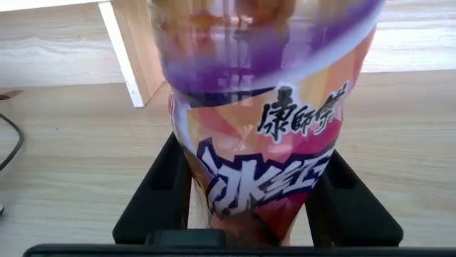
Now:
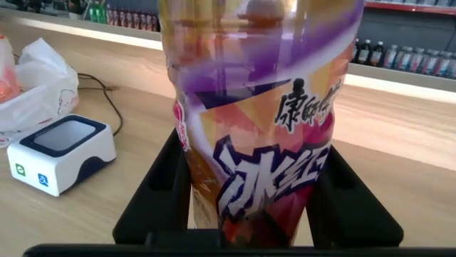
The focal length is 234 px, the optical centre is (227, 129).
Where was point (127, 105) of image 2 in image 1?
[33, 111]
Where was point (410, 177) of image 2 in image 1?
[444, 94]
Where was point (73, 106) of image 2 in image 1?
out of view
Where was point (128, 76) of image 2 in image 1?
[28, 71]
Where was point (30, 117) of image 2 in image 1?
out of view
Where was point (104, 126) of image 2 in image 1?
out of view
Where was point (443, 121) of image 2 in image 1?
out of view
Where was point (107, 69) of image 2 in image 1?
out of view
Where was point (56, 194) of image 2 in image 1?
out of view
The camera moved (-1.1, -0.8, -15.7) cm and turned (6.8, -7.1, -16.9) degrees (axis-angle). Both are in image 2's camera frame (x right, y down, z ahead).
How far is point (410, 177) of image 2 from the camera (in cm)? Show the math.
In image 1: (444, 94)
Lens distortion: small
With the camera's turn undone = (444, 94) rotated by (-6.8, 7.1, 16.9) degrees = (503, 197)
Disparity in x = 503 - 410 = 93 px
Pixels from centre = 503 - 227 = 276 px
Depth = (focal length · move right - pixels from centre · move ahead) / disparity = (234 · (-1.1) - 276 · (-15.7)) / 93 = (-257.4 - (-4333.2)) / 93 = 4075.8 / 93 = 43.8 cm
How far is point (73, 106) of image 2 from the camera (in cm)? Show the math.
In image 1: out of view, so can't triangulate
Estimated depth ≈ 51.2 cm
